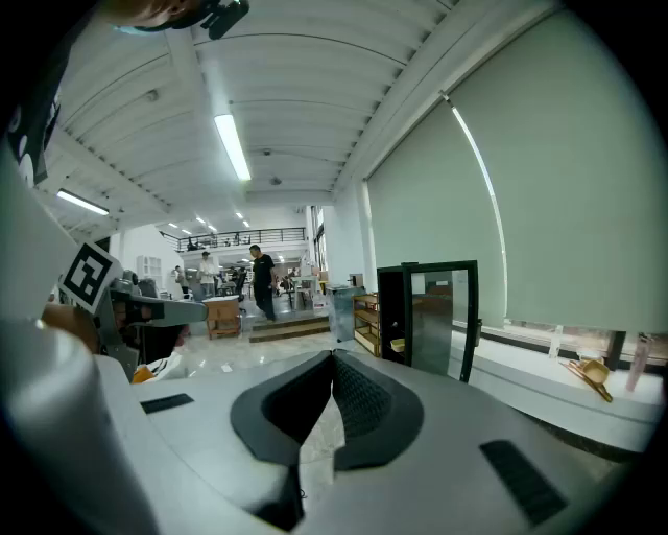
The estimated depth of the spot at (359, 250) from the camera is two hundred fifty-eight centimetres.
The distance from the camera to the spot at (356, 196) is two hundred fifty-two centimetres.
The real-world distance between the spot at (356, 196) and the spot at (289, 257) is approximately two hundred seventy-nine centimetres.
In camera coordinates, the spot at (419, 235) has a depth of one hundred fifty-nine centimetres.
